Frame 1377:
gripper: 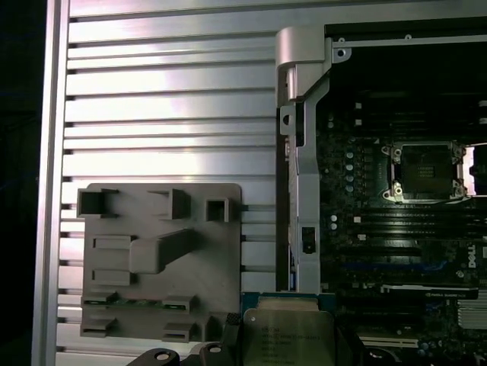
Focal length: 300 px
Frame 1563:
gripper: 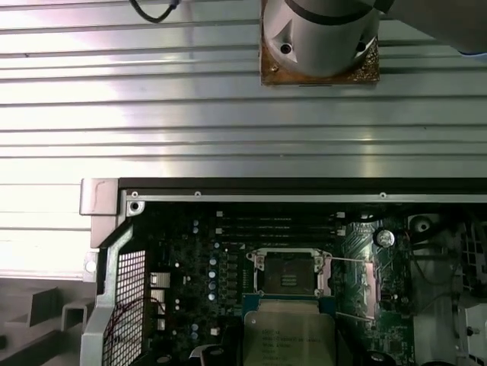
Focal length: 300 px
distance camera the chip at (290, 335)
~0.145m.
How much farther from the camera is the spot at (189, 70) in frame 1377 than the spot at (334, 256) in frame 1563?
0.071m.
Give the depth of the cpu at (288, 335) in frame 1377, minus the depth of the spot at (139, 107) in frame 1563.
-0.273m.
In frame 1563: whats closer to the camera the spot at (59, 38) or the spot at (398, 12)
The spot at (398, 12).
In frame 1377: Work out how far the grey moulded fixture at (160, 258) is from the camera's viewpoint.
~0.264m.
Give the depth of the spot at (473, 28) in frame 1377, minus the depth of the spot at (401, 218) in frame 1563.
-0.130m.
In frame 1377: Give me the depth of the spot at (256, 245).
~0.394m.
